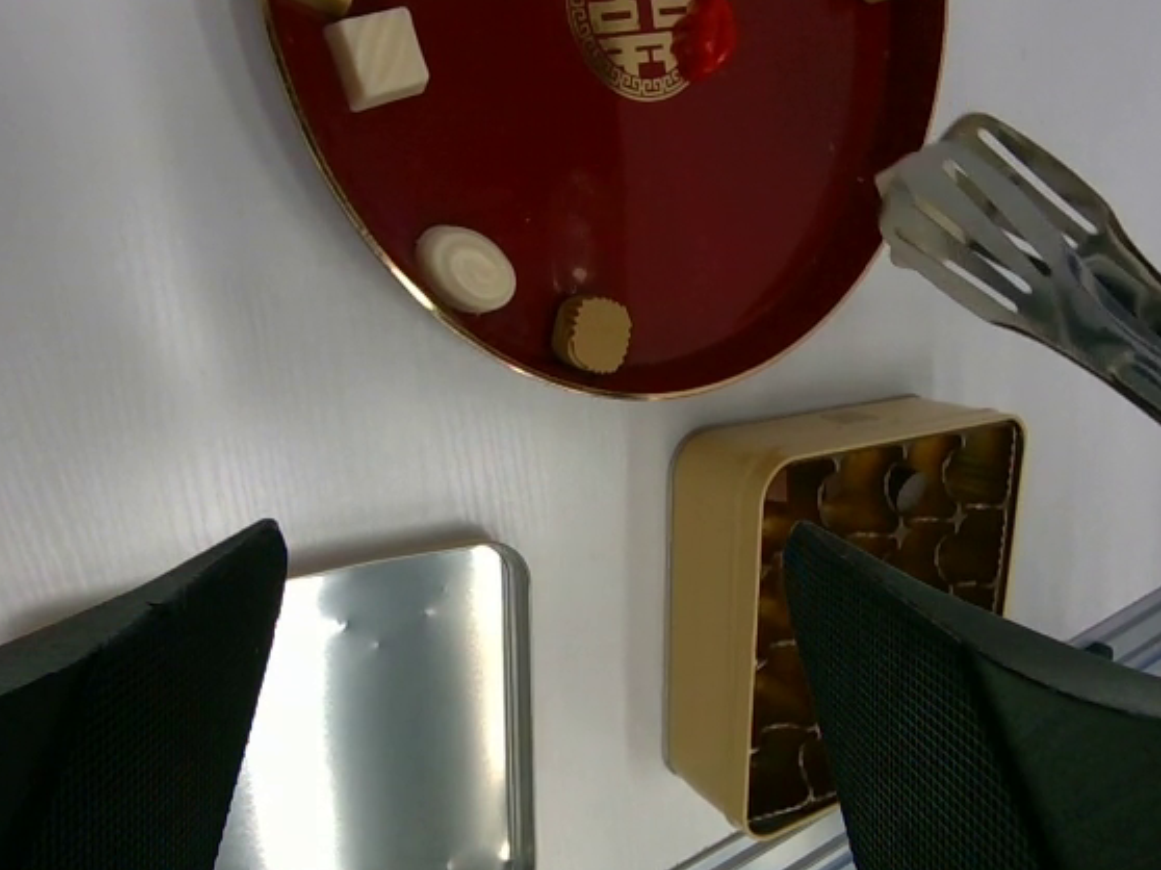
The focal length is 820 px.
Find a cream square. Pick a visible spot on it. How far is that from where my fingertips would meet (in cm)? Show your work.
Where the fingertips would meet: at (532, 539), depth ~ 14.9 cm
Cream square: at (375, 48), depth ~ 25.4 cm
Ahead = object depth - fingertip depth = 25.4 - 14.9 = 10.5 cm
Right of the fingertips ~ -5.2 cm
Down from the fingertips ~ -14.0 cm
Distance = sqrt(ahead**2 + right**2 + down**2) = sqrt(10.5**2 + (-5.2)**2 + (-14.0)**2) = 18.3 cm
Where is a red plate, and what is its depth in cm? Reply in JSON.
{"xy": [712, 207], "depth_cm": 34.8}
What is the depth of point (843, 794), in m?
0.122
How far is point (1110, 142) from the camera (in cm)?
48.9
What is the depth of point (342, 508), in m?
0.296
